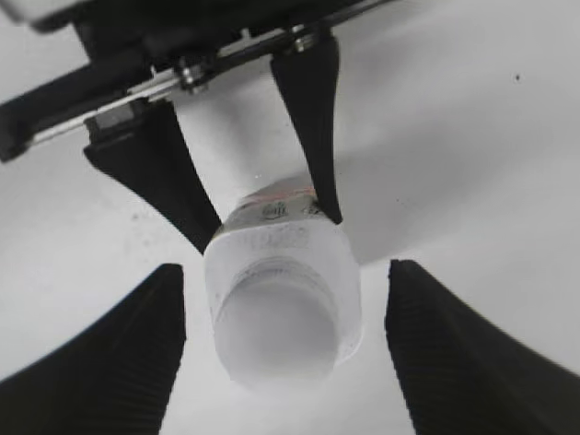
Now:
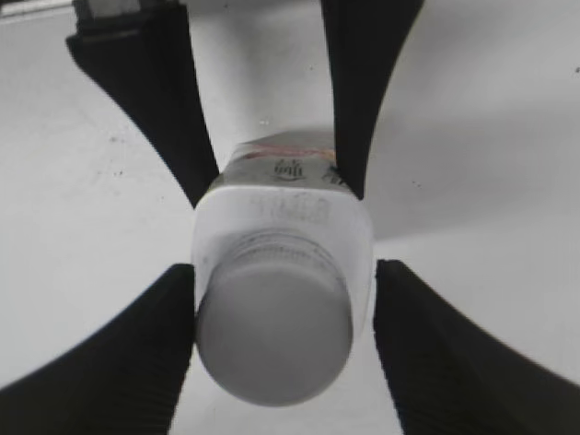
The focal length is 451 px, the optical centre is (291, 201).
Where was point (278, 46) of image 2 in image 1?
[255, 112]
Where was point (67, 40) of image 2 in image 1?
[84, 150]
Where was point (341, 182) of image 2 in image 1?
[317, 211]
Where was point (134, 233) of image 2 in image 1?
hidden
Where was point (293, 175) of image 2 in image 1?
[277, 214]
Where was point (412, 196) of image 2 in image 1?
[400, 212]
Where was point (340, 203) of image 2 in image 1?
[316, 228]
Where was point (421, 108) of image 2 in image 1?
[387, 136]
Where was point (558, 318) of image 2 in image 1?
[564, 296]
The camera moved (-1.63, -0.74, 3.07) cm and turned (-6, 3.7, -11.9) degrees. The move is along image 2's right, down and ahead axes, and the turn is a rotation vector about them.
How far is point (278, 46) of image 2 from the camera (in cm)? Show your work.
Match in image 1: (255, 112)
Lens distortion: small
With the camera's turn undone = (255, 112) rotated by (6, -3.7, 11.9) degrees = (249, 52)
Parallax in x = 249 - 278 = -29 px
Pixels from centre = 249 - 291 = -42 px
Depth = (focal length · move right - pixels from centre · move ahead) / parallax = (451 · (-1.63) - (-42) · 3.07) / (-29) = (-735.13 - (-128.94)) / (-29) = -606.19 / (-29) = 20.9 cm
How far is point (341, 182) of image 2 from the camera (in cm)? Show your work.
Match in image 1: (317, 211)
Lens distortion: small
With the camera's turn undone = (317, 211) rotated by (6, -3.7, 11.9) degrees = (290, 166)
Parallax in x = 290 - 341 = -51 px
Pixels from centre = 290 - 291 = -1 px
Depth = (focal length · move right - pixels from centre · move ahead) / parallax = (451 · (-1.63) - (-1) · 3.07) / (-51) = (-735.13 - (-3.07)) / (-51) = -732.06 / (-51) = 14.4 cm
